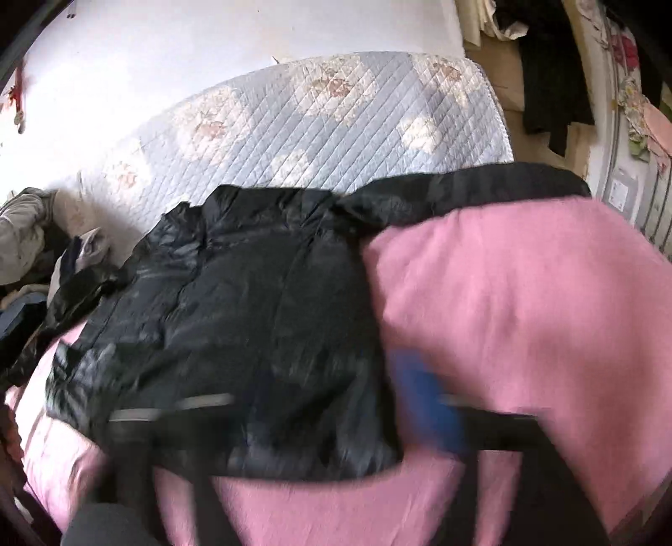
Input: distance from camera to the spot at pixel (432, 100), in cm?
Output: Approx. 44.6 cm
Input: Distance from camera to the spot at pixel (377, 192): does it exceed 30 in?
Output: No
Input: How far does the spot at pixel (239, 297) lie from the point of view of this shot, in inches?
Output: Approx. 12.0 in
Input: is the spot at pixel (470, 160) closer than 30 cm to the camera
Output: No
